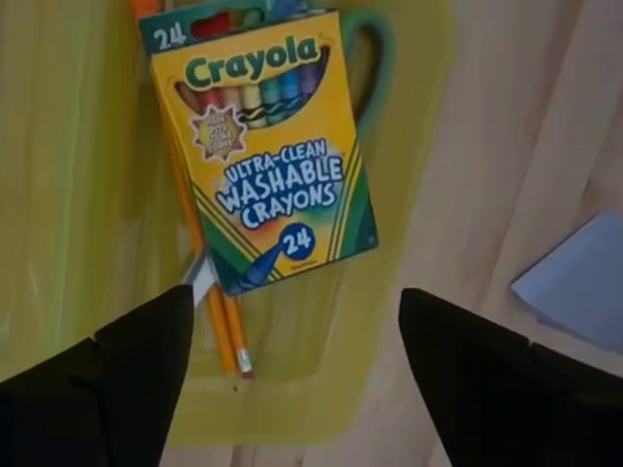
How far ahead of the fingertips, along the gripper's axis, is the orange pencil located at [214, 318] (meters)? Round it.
0.09 meters
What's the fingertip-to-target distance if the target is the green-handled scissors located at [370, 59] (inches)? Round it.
6 inches
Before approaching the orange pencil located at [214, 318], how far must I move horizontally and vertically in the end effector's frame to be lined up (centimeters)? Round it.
left by 4 centimeters and down by 6 centimeters
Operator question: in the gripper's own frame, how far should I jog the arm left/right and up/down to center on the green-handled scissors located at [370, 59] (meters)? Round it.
right by 0.04 meters and up by 0.07 meters
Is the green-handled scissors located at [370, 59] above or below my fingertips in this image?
above
